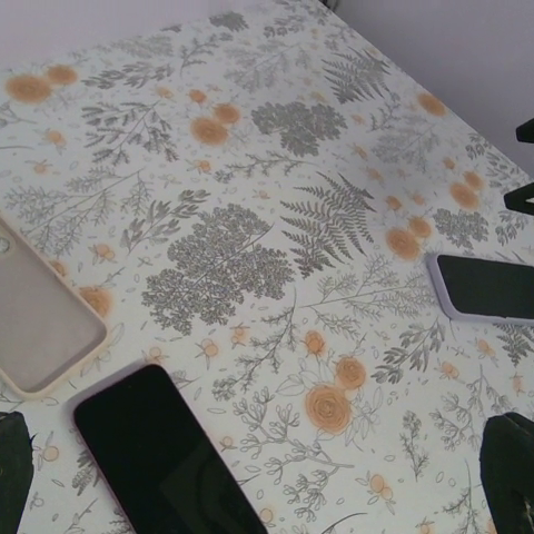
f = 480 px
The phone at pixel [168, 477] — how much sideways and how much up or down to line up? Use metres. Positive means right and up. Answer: [-0.056, -0.186]
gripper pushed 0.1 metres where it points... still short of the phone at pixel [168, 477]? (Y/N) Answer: Y.
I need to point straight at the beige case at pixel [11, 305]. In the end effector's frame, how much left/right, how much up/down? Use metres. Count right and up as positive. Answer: [-0.176, -0.101]
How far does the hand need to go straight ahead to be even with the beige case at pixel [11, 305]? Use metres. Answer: 0.228
